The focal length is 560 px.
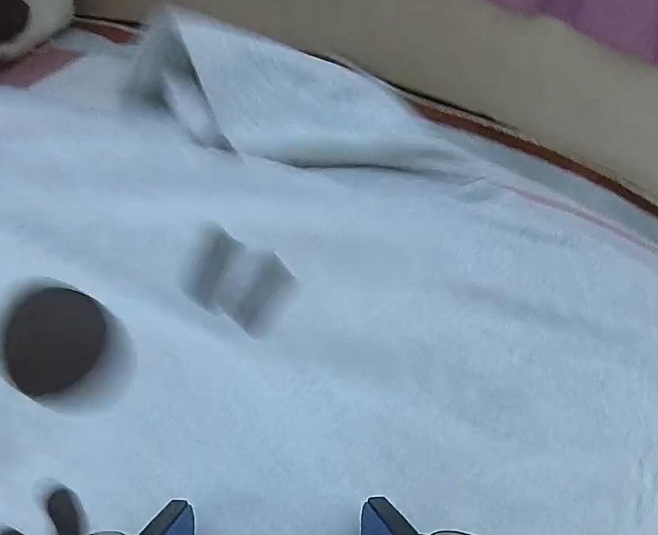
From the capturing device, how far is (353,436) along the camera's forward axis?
7.33 inches

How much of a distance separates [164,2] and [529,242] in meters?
0.307

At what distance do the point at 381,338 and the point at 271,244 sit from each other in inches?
2.56

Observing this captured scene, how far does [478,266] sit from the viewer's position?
0.252 m

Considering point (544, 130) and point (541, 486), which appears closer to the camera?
point (541, 486)

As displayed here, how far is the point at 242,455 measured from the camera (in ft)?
0.575

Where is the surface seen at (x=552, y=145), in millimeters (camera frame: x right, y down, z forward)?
(131, -76, 313)

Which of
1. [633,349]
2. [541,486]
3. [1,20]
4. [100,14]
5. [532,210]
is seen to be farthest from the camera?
[100,14]

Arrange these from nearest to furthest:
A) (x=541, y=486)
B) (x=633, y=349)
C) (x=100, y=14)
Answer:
(x=541, y=486), (x=633, y=349), (x=100, y=14)

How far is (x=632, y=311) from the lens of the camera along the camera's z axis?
0.245 m

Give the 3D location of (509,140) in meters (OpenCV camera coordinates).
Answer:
(0.107, -0.079, 0.324)

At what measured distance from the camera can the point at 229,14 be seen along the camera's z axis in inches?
14.35

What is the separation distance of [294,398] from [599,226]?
0.650 feet

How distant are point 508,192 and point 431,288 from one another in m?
0.091

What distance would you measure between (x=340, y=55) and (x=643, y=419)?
0.884ft

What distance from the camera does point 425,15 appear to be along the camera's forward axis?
0.998 feet

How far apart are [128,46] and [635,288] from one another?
0.380m

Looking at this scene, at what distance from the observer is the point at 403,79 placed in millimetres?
337

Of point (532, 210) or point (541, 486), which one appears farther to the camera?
point (532, 210)

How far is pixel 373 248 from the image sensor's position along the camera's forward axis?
25.2 cm

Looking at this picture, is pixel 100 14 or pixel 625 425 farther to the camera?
pixel 100 14

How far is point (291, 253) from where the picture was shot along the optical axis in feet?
0.799

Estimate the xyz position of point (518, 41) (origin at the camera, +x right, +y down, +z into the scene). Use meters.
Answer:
(0.105, -0.128, 0.286)
